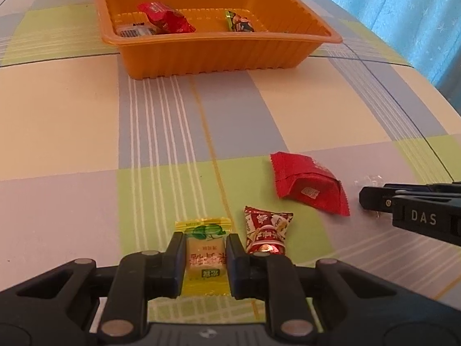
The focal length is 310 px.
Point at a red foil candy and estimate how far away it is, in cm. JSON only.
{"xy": [267, 227], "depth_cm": 19.1}
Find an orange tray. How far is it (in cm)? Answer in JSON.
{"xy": [269, 51], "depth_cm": 31.2}
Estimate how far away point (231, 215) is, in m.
0.214
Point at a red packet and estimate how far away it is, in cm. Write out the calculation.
Position in the image: (303, 181)
Edges: (304, 203), (317, 162)
Span in pixels = √((317 − 304)² + (203 − 162)²) = 43 px
Physical span ≈ 3.2 cm
Distance from the camera = focal length × physical span / span in pixels = 310 × 3.2 / 43 = 23.1 cm
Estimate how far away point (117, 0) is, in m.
0.366
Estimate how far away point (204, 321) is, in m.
0.162
